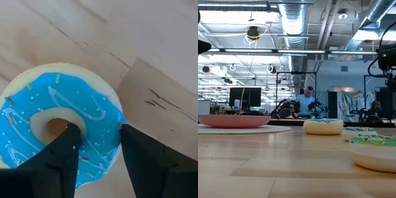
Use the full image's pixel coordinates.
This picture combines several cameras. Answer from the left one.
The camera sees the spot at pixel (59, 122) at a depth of 10.2 centimeters.
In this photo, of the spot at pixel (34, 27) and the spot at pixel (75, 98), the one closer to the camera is the spot at pixel (75, 98).
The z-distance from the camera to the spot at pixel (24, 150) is 10.0 centimeters.
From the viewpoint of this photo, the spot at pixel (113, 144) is 10.1 centimeters away.
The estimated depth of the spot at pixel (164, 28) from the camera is 12.6 centimeters.
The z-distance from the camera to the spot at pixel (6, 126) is 9.6 centimeters.
